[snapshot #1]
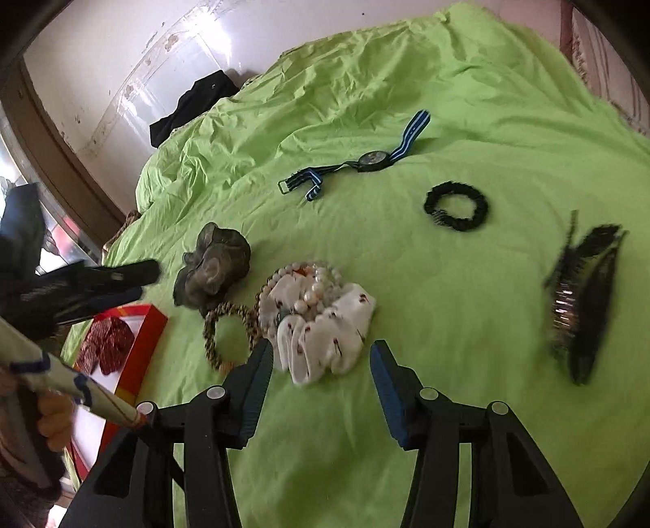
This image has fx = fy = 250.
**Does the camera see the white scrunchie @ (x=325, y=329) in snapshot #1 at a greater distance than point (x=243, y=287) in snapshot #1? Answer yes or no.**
no

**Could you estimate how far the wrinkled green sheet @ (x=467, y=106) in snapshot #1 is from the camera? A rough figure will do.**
It's about 212 mm away.

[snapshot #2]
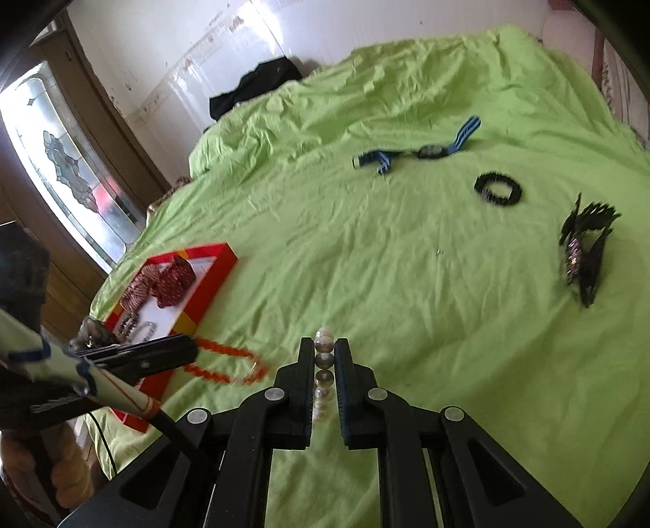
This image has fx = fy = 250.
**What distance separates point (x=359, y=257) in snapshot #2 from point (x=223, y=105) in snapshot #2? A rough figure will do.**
Roughly 742 mm.

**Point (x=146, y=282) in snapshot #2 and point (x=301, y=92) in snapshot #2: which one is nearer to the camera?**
Point (x=146, y=282) in snapshot #2 is closest.

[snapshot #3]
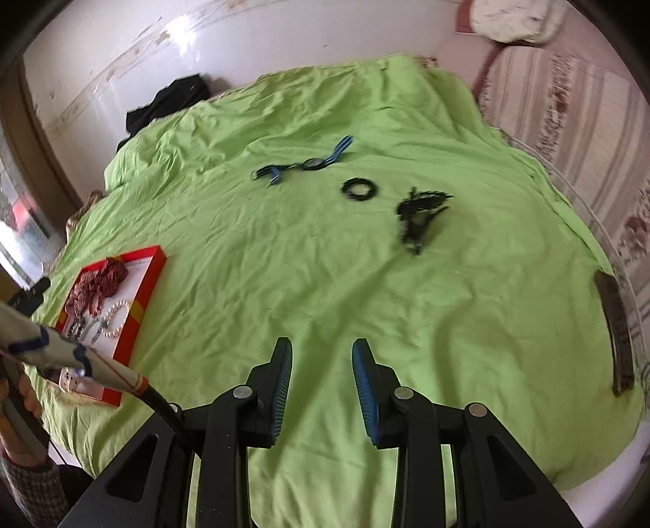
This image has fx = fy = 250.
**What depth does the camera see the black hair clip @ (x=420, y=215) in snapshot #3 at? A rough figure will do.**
Close to 279 mm.

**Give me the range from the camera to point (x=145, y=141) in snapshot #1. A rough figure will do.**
Approximately 733 mm.

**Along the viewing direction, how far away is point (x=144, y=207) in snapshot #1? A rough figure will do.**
It's about 615 mm away.

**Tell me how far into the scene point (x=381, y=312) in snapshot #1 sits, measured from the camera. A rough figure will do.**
Somewhere near 159 mm.

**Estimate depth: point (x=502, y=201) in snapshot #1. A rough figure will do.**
It's 159 mm away.

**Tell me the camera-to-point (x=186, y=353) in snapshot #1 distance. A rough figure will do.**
I'd say 210 mm.

